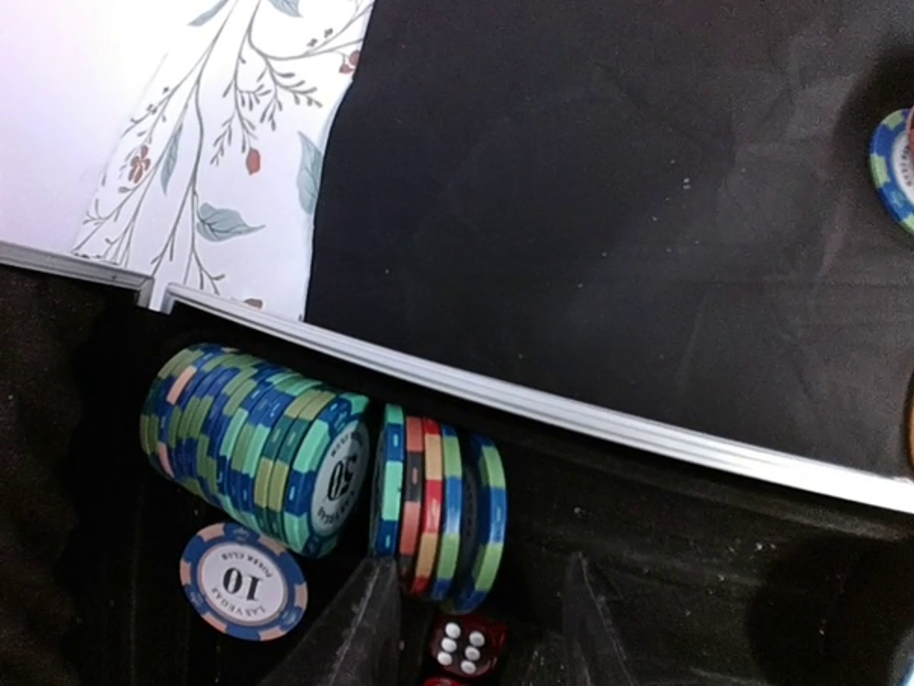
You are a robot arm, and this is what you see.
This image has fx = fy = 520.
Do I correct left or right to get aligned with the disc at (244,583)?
Left.
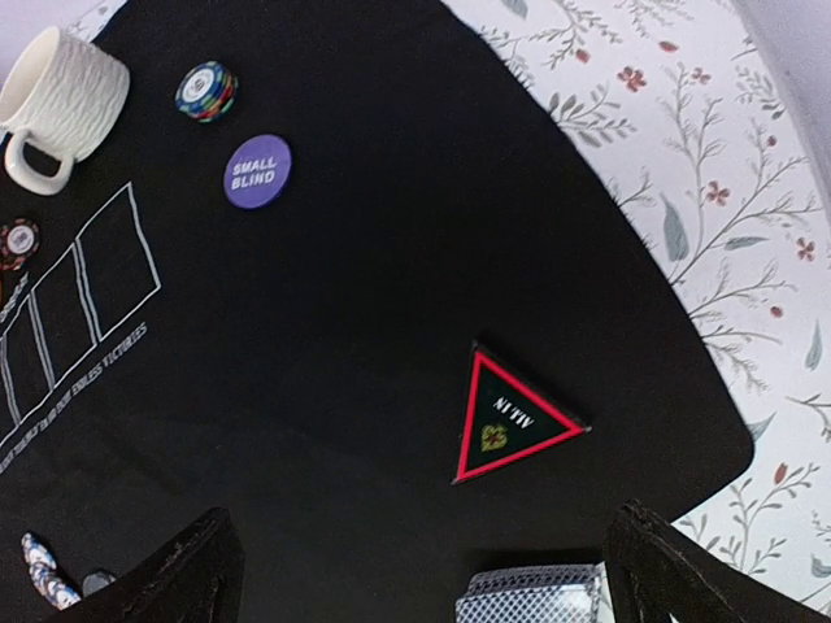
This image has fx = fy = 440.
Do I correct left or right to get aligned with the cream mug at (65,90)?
Left.
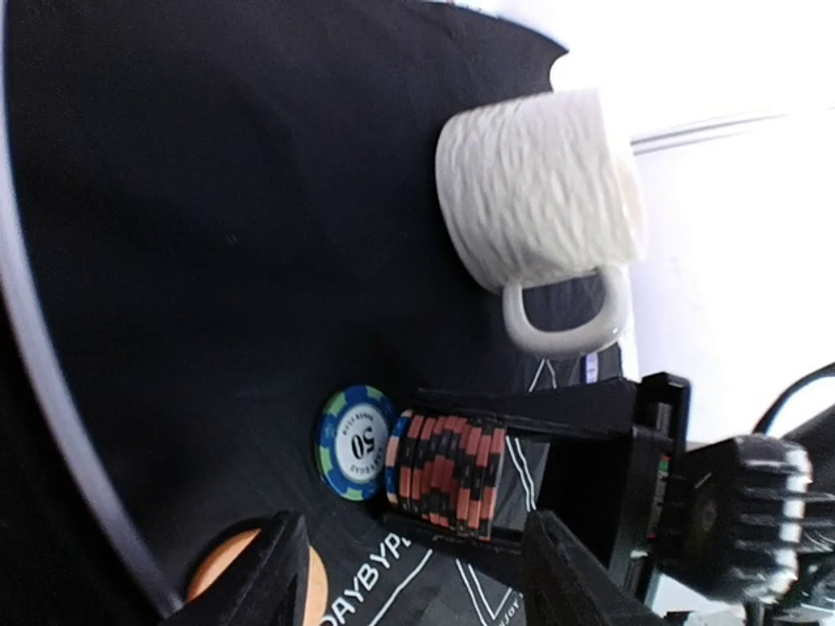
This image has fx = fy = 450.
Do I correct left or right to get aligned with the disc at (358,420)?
Left.
